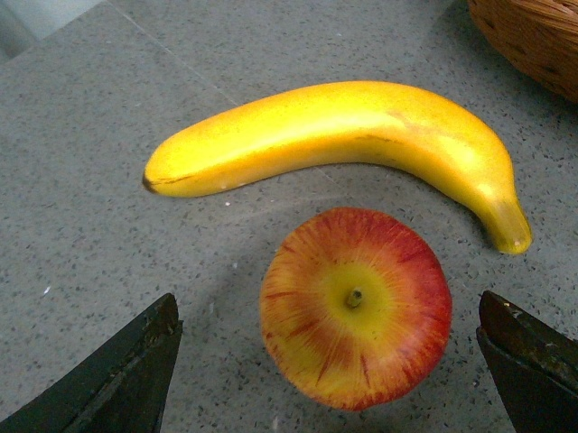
Should you shift left or right to be lined up with the apple?
Answer: right
Gripper aimed at the banana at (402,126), within 0.02 m? True or false?
Answer: False
What's the remaining forward stroke to the wicker basket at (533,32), in m? No need to be exact. Number only.
Answer: 0.11
Could you tell me the side and height adjustment to line the gripper up with the wicker basket, in m? No need to be exact.
Answer: right: 0.10, up: 0.06
Compute the distance along the gripper's forward axis from the finger tips to the banana. Answer in m. No need to be exact. Number only.
Answer: 0.09
